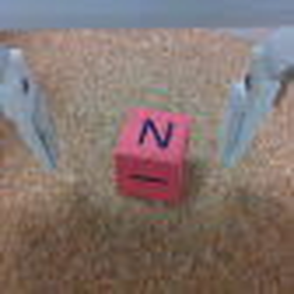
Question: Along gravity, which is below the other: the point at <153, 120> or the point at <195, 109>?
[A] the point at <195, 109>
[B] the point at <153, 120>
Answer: A

